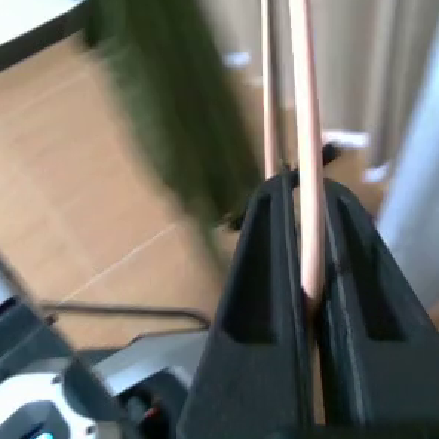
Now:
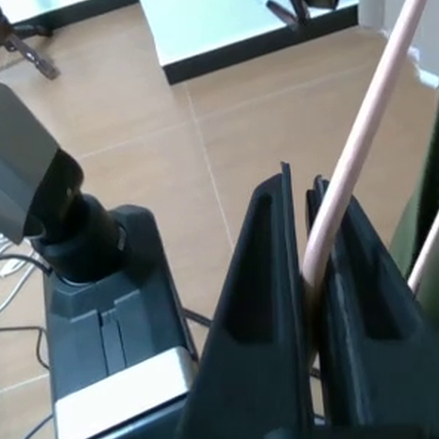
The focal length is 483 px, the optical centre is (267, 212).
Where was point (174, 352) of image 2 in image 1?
out of view
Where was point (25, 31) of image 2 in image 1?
out of view
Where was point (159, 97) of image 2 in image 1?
out of view
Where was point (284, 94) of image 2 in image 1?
[76, 79]
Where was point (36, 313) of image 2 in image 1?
out of view
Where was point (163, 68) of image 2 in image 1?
out of view
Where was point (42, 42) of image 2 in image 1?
out of view
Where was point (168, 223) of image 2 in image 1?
out of view
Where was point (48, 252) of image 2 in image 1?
out of view
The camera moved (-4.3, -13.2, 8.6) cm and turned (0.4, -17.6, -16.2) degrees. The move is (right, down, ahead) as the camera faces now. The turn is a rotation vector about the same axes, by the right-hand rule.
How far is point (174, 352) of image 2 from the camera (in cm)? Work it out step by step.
Match in image 1: out of view, so can't triangulate
Depth by eye ≈ 47.7 cm
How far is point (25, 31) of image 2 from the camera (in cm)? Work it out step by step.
Match in image 1: out of view, so can't triangulate
Depth by eye ≈ 244.8 cm
